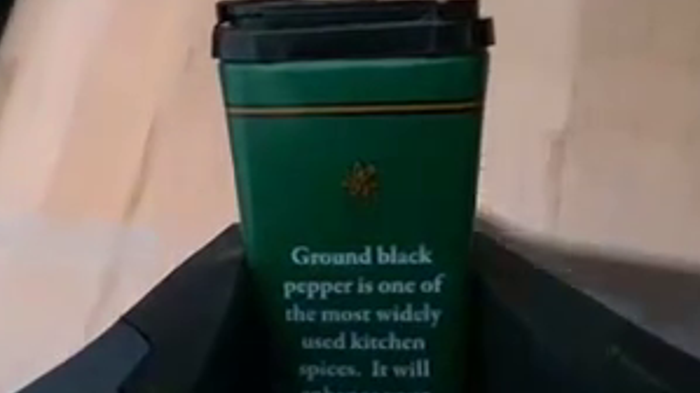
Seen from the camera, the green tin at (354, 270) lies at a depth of 8.6 centimeters.
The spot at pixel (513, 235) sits 29.8 centimeters from the camera.
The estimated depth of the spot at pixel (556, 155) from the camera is 30.2 centimeters.
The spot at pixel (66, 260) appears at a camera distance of 34.8 centimeters.
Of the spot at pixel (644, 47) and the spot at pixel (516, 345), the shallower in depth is the spot at pixel (516, 345).
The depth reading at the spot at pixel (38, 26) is 39.5 centimeters.
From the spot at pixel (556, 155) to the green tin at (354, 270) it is 23.1 centimeters.
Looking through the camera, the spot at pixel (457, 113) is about 8.1 centimeters away.
